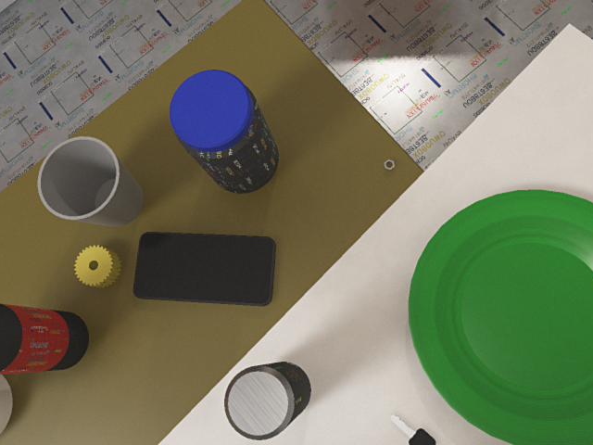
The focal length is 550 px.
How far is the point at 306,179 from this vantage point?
0.583 meters

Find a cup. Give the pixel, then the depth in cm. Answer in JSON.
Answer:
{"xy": [89, 184], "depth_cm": 58.9}

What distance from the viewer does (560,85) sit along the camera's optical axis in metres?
0.569

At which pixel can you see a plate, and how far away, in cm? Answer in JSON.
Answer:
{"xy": [544, 319], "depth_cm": 51.9}

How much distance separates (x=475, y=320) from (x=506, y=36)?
1.099m

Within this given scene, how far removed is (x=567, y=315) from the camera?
0.517 metres

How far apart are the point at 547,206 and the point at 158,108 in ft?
1.376

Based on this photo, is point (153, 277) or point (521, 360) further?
point (153, 277)

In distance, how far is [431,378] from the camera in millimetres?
509

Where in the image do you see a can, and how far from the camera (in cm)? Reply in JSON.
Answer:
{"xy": [266, 399], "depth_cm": 40.8}

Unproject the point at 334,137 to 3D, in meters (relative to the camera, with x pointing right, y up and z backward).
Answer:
(0.040, 0.090, -0.589)

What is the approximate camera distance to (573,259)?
52.7cm

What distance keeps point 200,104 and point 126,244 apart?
204mm

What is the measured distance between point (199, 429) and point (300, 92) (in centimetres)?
36.4

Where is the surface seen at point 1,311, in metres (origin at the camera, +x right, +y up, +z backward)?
(-0.242, -0.073, -0.450)

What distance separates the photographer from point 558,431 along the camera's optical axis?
1.603ft

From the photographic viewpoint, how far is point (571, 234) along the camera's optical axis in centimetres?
52.7

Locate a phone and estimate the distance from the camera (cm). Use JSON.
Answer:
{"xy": [205, 268], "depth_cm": 56.7}

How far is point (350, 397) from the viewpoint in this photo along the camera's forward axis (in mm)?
529

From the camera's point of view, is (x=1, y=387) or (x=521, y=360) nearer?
(x=521, y=360)
